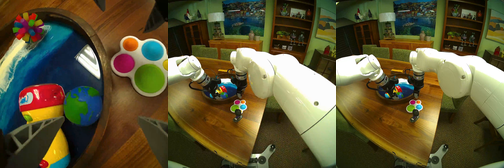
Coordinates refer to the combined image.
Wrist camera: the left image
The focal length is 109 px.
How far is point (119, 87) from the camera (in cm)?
22.7
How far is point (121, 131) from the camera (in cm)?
21.1
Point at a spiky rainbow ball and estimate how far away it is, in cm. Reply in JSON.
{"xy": [28, 27], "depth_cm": 21.6}
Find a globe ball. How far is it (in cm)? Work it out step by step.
Position in the image: (82, 107)
Edges: (63, 102), (102, 109)
Size in pixels = √((102 − 63)² + (109 − 102)²) = 40 px
Physical size ≈ 5.9 cm
Distance = focal length × physical size ÷ size in pixels = 109 × 5.9 ÷ 40 = 16.1 cm
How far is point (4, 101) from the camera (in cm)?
24.1
